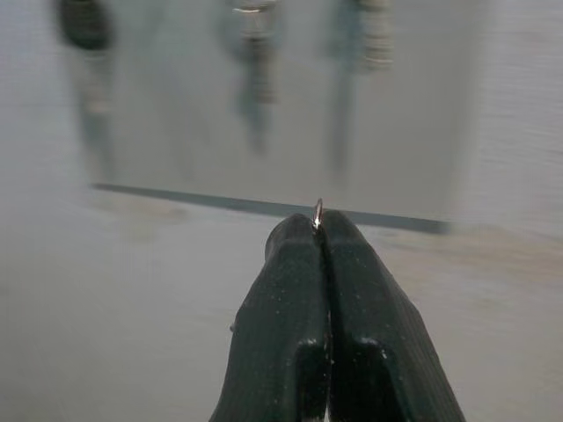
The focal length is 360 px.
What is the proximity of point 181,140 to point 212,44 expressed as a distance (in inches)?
2.95

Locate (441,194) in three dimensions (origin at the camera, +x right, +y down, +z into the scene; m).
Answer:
(0.102, -0.010, 0.227)

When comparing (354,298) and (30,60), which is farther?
(30,60)

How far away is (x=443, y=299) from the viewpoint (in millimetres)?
257

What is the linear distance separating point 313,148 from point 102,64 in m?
0.17

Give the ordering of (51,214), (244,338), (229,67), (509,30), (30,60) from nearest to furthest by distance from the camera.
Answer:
(244,338)
(509,30)
(229,67)
(30,60)
(51,214)

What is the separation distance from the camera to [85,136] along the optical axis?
0.31 metres

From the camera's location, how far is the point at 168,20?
0.779 feet

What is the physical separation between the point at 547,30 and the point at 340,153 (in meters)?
0.12

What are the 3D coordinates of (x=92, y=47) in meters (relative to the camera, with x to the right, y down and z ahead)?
(-0.126, -0.110, 0.241)

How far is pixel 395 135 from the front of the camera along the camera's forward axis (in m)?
0.22

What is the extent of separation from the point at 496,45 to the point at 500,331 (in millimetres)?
190

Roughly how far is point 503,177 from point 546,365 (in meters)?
0.14

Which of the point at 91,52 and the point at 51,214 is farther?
the point at 51,214

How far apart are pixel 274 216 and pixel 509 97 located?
0.17m

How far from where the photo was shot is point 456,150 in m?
0.21

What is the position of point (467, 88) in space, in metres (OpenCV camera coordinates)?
(0.105, -0.068, 0.199)

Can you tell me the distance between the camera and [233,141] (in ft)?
0.85

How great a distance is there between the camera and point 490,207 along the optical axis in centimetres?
22.2

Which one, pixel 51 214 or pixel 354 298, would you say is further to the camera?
pixel 51 214

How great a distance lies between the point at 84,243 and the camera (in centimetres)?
36.5

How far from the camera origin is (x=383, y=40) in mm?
199

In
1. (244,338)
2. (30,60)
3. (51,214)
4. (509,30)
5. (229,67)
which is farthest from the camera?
(51,214)
